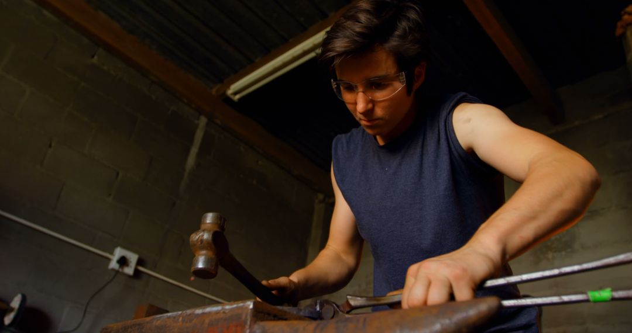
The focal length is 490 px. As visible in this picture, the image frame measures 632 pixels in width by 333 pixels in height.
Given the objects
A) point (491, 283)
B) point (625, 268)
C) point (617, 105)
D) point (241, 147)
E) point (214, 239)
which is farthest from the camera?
point (241, 147)

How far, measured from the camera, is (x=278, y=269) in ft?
13.3

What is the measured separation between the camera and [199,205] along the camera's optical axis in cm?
362

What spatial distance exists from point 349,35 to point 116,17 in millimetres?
2652

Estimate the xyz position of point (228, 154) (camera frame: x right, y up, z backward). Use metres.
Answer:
(-0.71, 0.10, -4.01)

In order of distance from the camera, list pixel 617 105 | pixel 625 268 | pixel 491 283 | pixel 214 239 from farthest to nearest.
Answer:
pixel 617 105
pixel 625 268
pixel 214 239
pixel 491 283

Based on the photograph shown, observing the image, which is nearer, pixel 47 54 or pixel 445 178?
pixel 445 178

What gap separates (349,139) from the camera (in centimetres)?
151

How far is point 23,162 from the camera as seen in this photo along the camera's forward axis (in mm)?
2752

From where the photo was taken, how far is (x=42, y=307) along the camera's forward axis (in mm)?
2613

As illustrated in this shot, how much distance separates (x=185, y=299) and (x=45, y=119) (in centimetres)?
143

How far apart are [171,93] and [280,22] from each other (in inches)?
41.0

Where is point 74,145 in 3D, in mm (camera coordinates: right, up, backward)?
(-1469, 126, -3010)

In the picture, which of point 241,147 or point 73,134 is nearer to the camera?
point 73,134

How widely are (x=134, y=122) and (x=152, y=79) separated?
0.40 meters

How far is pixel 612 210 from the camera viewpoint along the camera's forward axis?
294 centimetres

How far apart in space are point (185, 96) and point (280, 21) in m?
1.00

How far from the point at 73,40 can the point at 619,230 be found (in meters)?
3.57

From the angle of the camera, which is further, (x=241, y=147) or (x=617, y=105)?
(x=241, y=147)

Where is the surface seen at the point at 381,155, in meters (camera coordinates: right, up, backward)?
(0.18, 0.03, -1.35)

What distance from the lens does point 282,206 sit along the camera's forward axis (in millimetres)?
4324

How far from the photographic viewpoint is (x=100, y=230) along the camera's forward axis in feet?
9.77

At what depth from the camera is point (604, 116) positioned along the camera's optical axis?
10.8 feet
